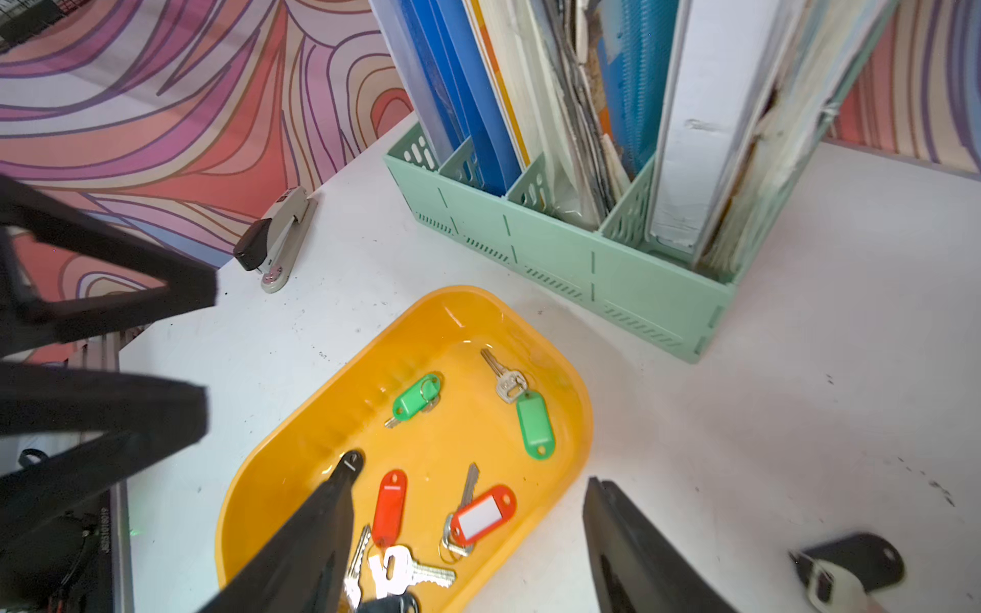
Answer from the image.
Q: Figure out whether the green-tagged key seen at (533, 414) lies left or right of the hand.
A: right
Q: left or right of the jaws: the glossy yellow storage box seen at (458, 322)
A: left
Q: For the red-tagged key seen at (492, 509), what's the left/right correction for the gripper, in millimetres?
A: right: 12
Q: What's the remaining forward stroke to the glossy yellow storage box, in millimetres? Digits only.
A: 216
